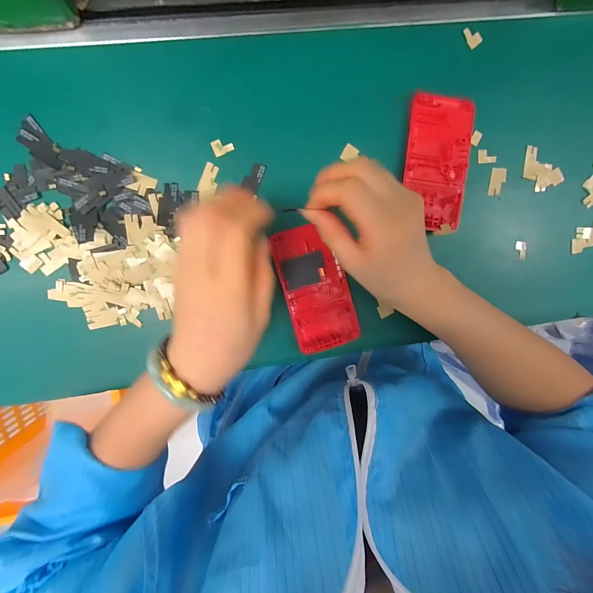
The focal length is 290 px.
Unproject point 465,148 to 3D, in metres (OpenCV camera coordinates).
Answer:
(0.162, -0.143, 0.276)

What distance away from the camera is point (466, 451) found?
0.23 metres

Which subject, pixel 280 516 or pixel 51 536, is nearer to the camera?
pixel 280 516

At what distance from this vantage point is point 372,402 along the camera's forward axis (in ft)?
0.74

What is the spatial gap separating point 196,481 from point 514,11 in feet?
1.66

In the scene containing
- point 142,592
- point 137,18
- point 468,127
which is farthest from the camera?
point 468,127

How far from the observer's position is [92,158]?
24.5 cm

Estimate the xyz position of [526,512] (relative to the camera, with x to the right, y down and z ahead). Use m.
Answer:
(0.146, 0.138, 0.191)

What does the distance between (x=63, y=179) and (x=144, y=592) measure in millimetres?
309

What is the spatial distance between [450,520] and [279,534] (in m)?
0.11

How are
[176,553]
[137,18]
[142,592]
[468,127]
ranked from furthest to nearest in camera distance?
[468,127]
[137,18]
[176,553]
[142,592]

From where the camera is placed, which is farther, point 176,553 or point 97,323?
point 97,323

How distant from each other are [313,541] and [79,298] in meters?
0.27

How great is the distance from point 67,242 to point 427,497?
1.143 feet

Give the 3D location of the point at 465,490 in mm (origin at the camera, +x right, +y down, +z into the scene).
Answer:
(117, 135, 208)

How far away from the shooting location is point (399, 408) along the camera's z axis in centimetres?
24.6

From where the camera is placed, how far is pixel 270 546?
7.36 inches

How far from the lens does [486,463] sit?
0.725ft

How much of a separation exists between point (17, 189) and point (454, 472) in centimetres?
42.3

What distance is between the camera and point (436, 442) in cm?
24.3

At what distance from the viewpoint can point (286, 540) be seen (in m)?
0.19

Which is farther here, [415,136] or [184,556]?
[415,136]

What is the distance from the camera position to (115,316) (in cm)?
27.2
